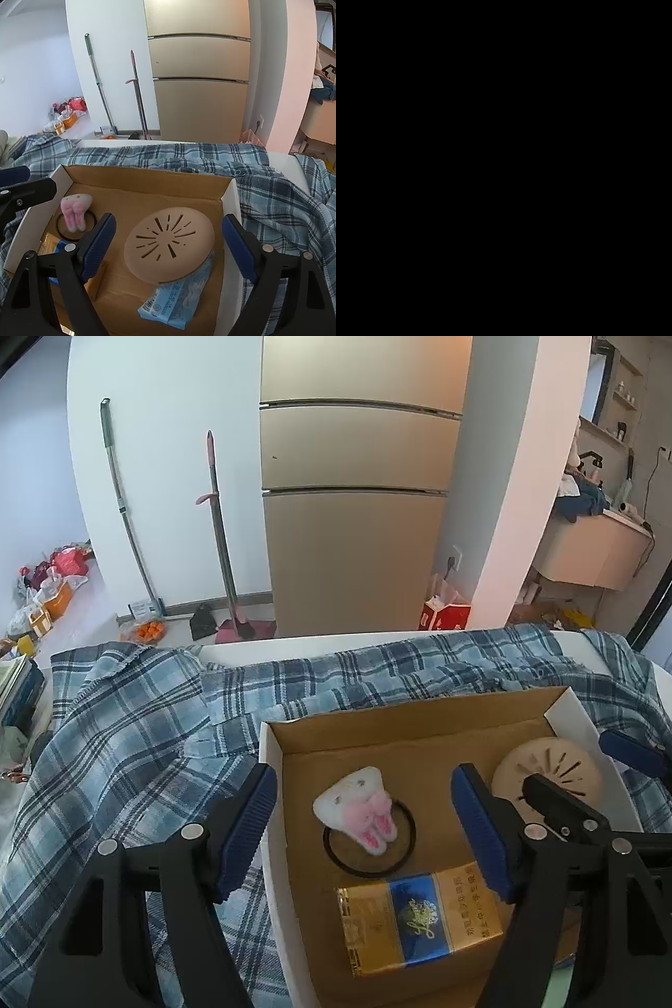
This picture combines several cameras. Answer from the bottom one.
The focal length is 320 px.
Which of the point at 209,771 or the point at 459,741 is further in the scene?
the point at 459,741

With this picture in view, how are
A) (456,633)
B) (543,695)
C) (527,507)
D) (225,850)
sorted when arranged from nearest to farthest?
(225,850) < (543,695) < (456,633) < (527,507)

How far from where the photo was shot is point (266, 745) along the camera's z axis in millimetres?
175

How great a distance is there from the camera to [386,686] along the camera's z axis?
0.26 metres

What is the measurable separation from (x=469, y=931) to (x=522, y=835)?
11.3 cm

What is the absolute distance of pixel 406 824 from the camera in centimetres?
18.1

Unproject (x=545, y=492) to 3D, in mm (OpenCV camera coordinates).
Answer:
(733, -666, 824)

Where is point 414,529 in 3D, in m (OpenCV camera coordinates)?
(0.226, -0.428, 0.857)

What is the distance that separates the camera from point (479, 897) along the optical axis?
129 millimetres

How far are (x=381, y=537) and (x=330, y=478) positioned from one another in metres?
0.24

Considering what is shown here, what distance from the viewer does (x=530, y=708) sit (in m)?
0.22

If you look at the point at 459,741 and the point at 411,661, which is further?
the point at 411,661

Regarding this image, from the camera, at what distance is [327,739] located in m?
0.21

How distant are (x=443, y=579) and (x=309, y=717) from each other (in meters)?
1.38

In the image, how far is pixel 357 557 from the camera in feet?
3.00

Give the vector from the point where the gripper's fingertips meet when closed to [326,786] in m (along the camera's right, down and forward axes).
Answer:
(-0.019, 0.034, 0.070)

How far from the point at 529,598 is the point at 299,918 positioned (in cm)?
202.2

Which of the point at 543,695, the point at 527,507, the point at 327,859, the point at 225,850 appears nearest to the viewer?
the point at 225,850

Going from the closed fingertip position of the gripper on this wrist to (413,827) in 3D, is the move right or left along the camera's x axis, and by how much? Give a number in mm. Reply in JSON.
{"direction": "right", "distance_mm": 36}

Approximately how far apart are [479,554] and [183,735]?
1197 mm

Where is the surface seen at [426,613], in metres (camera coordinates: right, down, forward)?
(0.345, -0.231, 1.179)

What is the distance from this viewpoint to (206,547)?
1300mm

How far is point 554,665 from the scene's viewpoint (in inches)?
10.94

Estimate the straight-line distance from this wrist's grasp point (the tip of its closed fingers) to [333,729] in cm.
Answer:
7.5

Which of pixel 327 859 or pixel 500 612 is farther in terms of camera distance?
pixel 500 612

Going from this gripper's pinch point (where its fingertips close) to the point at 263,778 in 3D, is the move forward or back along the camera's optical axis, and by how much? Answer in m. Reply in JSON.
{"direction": "back", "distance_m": 0.027}

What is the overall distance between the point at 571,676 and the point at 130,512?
159.8 cm
